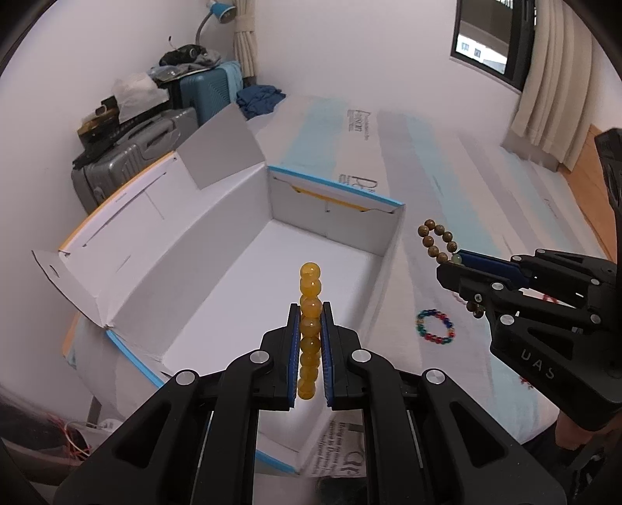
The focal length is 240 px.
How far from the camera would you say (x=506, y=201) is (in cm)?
64.1

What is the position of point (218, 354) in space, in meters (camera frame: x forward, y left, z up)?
(0.285, 0.122, -0.134)

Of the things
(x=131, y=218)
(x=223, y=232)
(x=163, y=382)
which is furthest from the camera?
(x=131, y=218)

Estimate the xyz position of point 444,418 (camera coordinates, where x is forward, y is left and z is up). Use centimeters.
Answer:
(4.5, -3.6, -4.3)

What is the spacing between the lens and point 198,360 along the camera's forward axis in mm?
277

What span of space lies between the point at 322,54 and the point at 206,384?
1286 mm

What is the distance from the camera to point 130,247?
0.375 metres

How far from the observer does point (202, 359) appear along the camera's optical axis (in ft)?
0.914

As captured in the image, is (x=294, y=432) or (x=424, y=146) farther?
(x=424, y=146)

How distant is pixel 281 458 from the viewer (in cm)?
19.2

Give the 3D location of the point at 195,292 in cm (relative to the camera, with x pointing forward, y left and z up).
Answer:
(31.4, 16.3, -5.3)

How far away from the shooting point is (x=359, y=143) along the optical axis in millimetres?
781

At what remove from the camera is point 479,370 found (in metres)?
0.273

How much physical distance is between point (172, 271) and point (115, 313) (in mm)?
93

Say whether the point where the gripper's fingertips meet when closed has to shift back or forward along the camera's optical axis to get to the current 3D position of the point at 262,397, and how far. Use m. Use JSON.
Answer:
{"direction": "back", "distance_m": 0.069}

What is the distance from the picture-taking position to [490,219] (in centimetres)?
55.0

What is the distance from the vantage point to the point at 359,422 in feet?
0.766

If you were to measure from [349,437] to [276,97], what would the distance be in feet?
4.039

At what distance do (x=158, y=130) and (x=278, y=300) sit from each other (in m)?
0.643

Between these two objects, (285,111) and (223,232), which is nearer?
(223,232)

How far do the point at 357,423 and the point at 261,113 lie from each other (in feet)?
3.655

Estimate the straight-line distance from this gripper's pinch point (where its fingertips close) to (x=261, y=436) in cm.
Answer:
20.5

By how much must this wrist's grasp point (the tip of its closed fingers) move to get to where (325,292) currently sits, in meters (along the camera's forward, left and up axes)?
(0.226, -0.025, -0.021)

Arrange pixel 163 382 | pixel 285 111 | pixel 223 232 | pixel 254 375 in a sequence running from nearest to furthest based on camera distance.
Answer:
pixel 254 375
pixel 163 382
pixel 223 232
pixel 285 111

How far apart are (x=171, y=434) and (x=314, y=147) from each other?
2.584ft

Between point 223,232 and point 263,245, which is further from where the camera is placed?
point 263,245

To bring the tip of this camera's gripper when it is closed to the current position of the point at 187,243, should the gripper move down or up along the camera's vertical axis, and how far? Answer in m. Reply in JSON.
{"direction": "up", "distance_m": 0.050}
